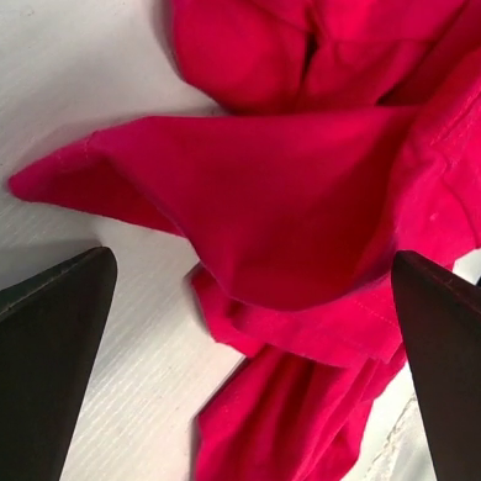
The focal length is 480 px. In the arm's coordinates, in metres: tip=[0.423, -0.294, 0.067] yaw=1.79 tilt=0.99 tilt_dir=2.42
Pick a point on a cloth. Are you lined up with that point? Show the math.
Cloth: pixel (391, 43)
Going straight down, the gripper lands at: (252, 257)
Offset right in the picture: about 0.057 m
Offset up in the picture: about 0.061 m
Picture right, in the arm's axes = (cos(yaw), sin(yaw)) = (cos(1.79), sin(1.79)) = (-0.217, 0.976)
Picture up, in the arm's axes = (-sin(yaw), cos(yaw)) = (-0.976, -0.217)
Move = offset right * picture right + offset up * picture up = 0.057 * (-0.217, 0.976) + 0.061 * (-0.976, -0.217) = (-0.072, 0.042) m
Goal = tip + move = (0.423, -0.294) + (-0.072, 0.042) = (0.351, -0.252) m
Distance to move = sqrt((-0.072)^2 + 0.042^2) = 0.083 m
Lined up (within 0.02 m)? 0.083 >= 0.02, so no
